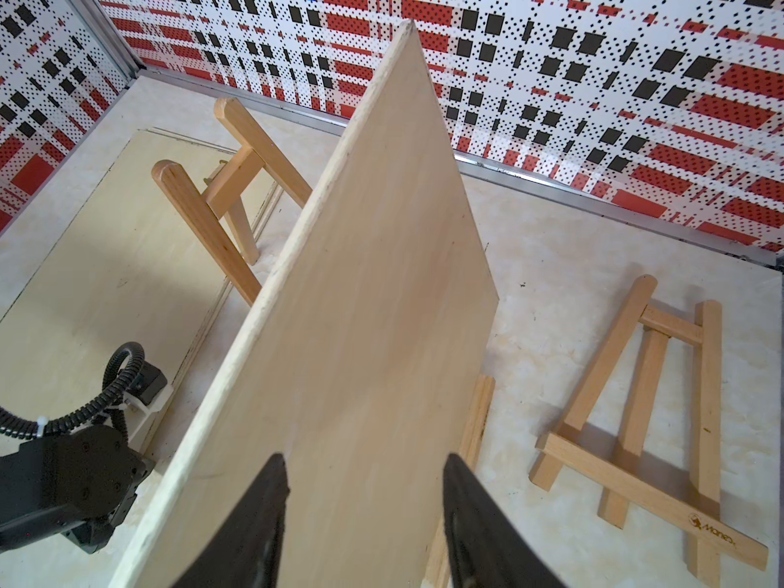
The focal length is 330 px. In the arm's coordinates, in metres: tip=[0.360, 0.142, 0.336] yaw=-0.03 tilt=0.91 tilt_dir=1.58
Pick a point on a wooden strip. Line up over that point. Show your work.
Wooden strip: at (667, 507)
Where the gripper would land: (370, 466)
Error right in the picture ≈ 0.278 m
Error up in the picture ≈ -0.035 m
Picture right, in the arm's axes = (cos(yaw), sin(yaw)) = (cos(-0.03), sin(-0.03)) = (1.000, -0.030)
Picture up, in the arm's axes = (-sin(yaw), cos(yaw)) = (0.030, 1.000)
Move = error right × picture right + error up × picture up = 0.278 × (1.000, -0.030) + (-0.035) × (0.030, 1.000) = (0.277, -0.043) m
New position = tip + move = (0.360, 0.142) + (0.277, -0.043) = (0.637, 0.099) m
Length of the move = √(0.277² + (-0.043)²) = 0.280 m
Lined up before moving (within 0.02 m)? 0.280 ≥ 0.02, so no
